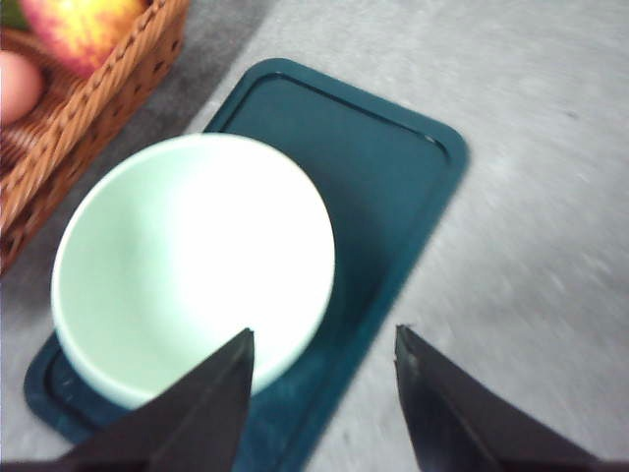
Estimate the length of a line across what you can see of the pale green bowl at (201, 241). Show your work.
Physical size ~ 12.9 cm
Edges: (52, 285), (333, 249)
Apparent size = sqrt((333 - 52)**2 + (285 - 249)**2) = 283 px
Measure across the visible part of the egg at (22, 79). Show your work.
Physical size ~ 4.1 cm
Edges: (22, 56), (22, 116)
Apparent size = 116 - 56 = 60 px
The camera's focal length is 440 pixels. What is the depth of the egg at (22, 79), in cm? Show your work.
Depth = focal length * physical size / apparent size = 440 * 4.1 / 60 = 30.1 cm
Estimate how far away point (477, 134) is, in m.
0.281
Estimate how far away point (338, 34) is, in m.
0.315
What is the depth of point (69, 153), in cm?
25.7
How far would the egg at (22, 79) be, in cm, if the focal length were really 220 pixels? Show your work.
Depth = focal length * physical size / apparent size = 220 * 4.1 / 60 = 15.0 cm
